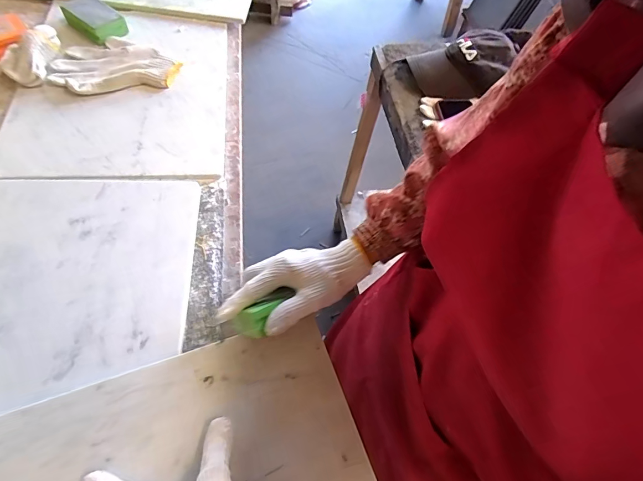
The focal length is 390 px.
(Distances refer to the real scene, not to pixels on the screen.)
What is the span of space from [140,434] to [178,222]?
0.816 feet

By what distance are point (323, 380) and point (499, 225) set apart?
0.851ft

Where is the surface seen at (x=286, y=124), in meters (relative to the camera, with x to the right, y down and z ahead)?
(-0.167, -0.553, 1.846)

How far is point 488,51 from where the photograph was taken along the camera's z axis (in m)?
0.750

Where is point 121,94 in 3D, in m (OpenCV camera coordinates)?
(-0.311, -0.227, 0.601)

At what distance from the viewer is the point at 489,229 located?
0.229 meters

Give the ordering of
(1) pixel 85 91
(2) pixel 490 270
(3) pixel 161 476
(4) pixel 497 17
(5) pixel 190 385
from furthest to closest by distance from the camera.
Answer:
1. (4) pixel 497 17
2. (1) pixel 85 91
3. (5) pixel 190 385
4. (3) pixel 161 476
5. (2) pixel 490 270

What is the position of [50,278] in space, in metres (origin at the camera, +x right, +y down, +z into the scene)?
(-0.312, 0.043, 0.444)

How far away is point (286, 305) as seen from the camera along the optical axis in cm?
39.1

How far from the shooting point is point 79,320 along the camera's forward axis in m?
0.421

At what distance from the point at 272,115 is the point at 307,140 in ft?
0.746

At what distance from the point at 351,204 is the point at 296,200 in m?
0.317

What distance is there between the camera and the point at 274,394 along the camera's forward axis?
15.45 inches

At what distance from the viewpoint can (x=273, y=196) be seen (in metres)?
1.538

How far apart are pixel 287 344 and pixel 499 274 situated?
25.5 cm

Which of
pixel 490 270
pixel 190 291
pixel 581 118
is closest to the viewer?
pixel 581 118

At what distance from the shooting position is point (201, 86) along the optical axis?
2.080 feet

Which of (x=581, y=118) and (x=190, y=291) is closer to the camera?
(x=581, y=118)

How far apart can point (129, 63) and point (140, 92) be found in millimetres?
63

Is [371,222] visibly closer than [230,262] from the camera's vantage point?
Yes

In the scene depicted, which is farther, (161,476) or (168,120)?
(168,120)

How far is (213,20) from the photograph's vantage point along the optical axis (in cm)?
72.3

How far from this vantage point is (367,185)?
2.009m
